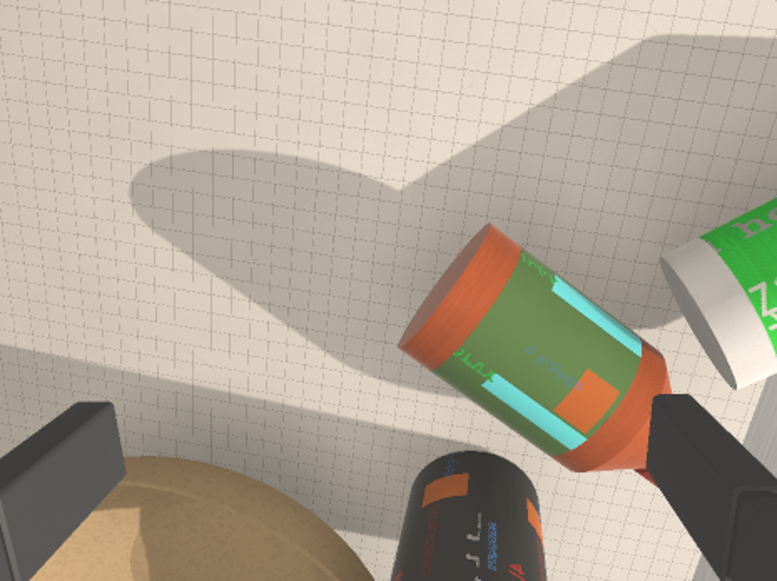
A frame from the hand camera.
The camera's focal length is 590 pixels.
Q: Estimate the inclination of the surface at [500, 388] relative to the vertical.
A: about 70°
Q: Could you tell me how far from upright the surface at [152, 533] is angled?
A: about 90°
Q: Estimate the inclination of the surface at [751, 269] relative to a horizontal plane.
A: about 42°
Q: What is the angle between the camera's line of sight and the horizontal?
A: about 70°
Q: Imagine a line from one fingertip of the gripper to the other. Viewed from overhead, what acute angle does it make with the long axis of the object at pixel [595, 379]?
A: about 37°
